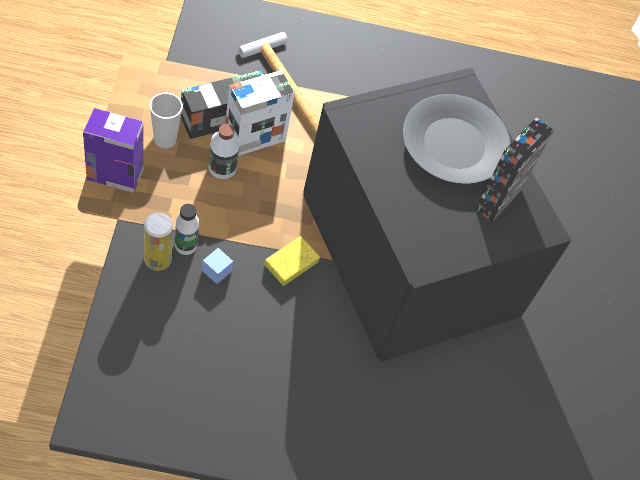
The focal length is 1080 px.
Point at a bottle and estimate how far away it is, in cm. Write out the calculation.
Pixel: (224, 152)
Endpoints: (210, 149), (237, 153)
Size in the image = √((237 - 210)² + (153 - 149)²) = 27 px
Physical size ≈ 5.3 cm
Distance from the camera = focal length · physical size / size in the image = 1080 · 5.3 / 27 = 212.0 cm
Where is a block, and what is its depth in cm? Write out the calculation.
Pixel: (217, 265)
Endpoints: (207, 275), (226, 256)
Size in the image = √((226 - 207)² + (275 - 256)²) = 27 px
Physical size ≈ 5.2 cm
Distance from the camera = focal length · physical size / size in the image = 1080 · 5.2 / 27 = 208.0 cm
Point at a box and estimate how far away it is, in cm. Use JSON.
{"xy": [514, 169], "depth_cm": 176.7}
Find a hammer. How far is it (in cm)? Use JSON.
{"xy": [277, 65], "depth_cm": 236.2}
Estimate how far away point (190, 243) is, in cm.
208.6
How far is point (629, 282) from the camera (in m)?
2.230
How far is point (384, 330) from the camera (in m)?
1.985
